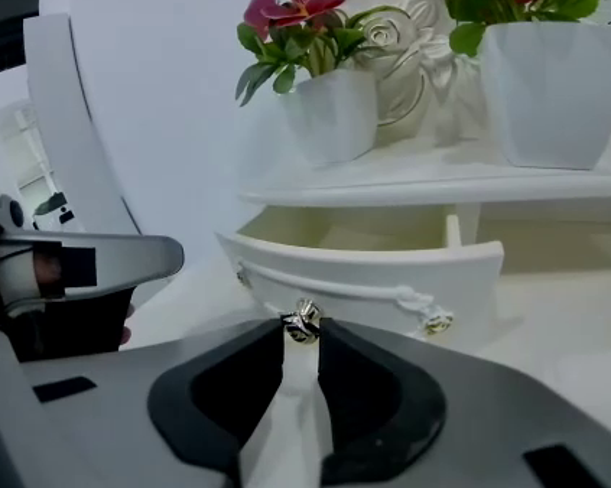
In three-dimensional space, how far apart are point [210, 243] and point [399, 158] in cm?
50.5
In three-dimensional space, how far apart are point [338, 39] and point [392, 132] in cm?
9.2
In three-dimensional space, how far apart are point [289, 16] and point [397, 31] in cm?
8.7
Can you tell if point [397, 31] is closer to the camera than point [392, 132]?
Yes.
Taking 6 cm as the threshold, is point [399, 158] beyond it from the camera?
Yes.
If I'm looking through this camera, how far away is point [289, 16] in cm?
8.5
